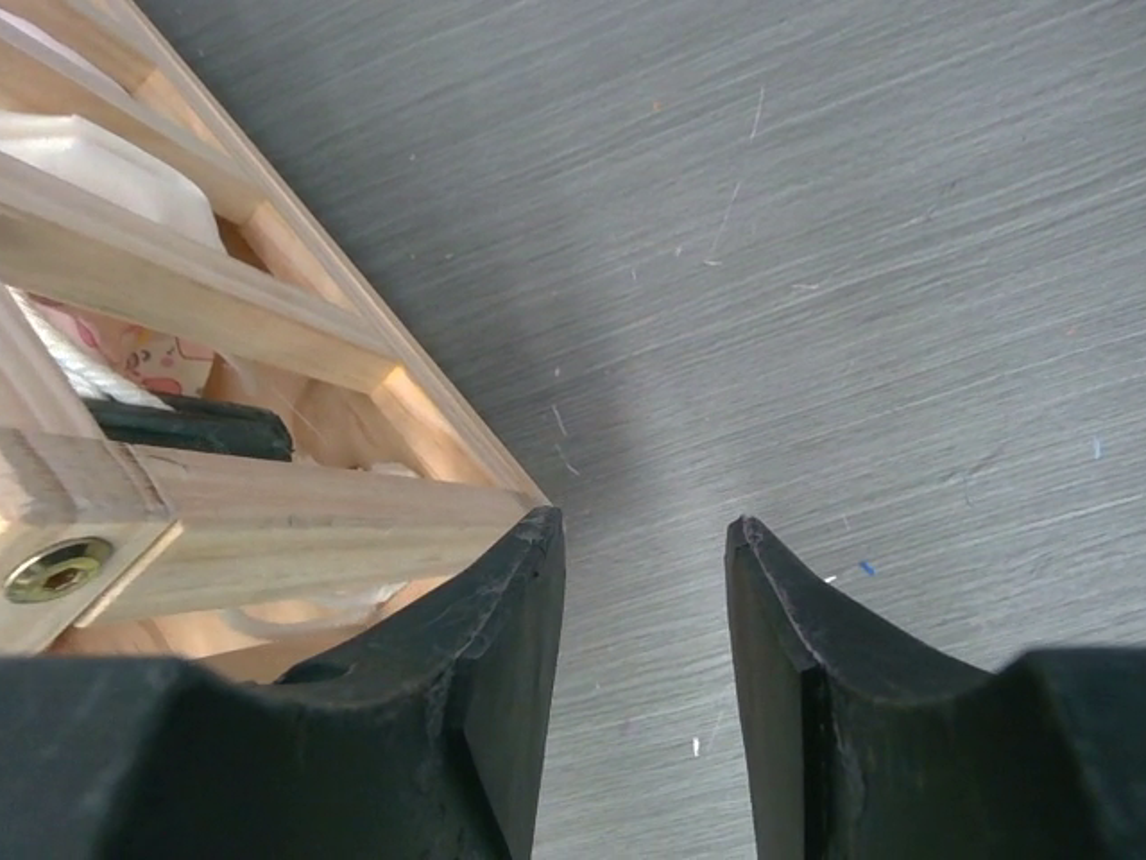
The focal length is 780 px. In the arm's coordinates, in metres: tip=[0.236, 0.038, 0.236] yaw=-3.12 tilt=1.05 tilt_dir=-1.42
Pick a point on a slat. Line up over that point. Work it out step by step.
Slat: at (74, 249)
Spot straight below the gripper: (758, 553)
Gap right in the picture ≈ -0.122 m
Gap up in the picture ≈ 0.062 m
Picture right, in the arm's axes = (cos(yaw), sin(yaw)) = (cos(-3.12), sin(-3.12)) = (-1.000, -0.022)
Picture up, in the arm's axes = (-sin(yaw), cos(yaw)) = (0.022, -1.000)
Move = gap right × picture right + gap up × picture up = -0.122 × (-1.000, -0.022) + 0.062 × (0.022, -1.000) = (0.123, -0.059) m
Goal = tip + move = (0.236, 0.038) + (0.123, -0.059) = (0.359, -0.021) m
Length of the move = √(0.123² + (-0.059)²) = 0.136 m
Already lined up (within 0.02 m)? 0.136 ≥ 0.02, so no
